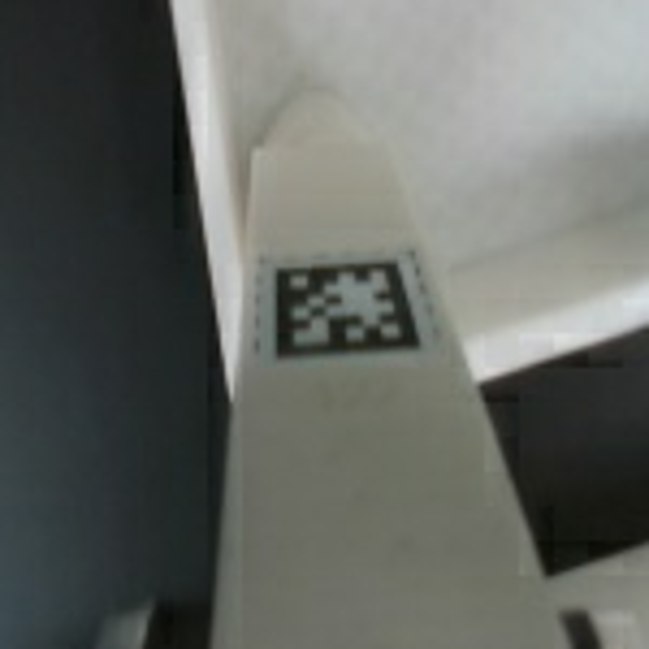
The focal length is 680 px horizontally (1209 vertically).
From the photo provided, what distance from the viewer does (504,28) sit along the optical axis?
0.579ft

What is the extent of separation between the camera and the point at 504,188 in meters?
0.186

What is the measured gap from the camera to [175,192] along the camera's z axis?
180mm

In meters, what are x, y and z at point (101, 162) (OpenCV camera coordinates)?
(-0.058, -0.024, 0.177)

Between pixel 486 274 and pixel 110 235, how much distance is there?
0.102 m

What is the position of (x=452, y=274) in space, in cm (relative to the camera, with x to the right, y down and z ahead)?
(3.5, -0.8, 18.9)

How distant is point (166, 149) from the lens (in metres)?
0.177

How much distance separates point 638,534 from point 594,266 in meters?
0.062

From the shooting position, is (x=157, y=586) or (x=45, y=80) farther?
(x=157, y=586)

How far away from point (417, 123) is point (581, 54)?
0.044m

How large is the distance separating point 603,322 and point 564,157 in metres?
0.027

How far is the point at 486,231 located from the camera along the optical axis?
18.9 centimetres

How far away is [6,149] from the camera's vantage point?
0.570 ft

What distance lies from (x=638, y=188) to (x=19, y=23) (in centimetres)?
16.4

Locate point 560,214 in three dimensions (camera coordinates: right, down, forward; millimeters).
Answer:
(65, -17, 189)

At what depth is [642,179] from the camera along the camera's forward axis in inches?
7.45

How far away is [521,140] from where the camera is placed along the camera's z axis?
0.603ft

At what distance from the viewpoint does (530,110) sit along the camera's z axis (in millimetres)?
182
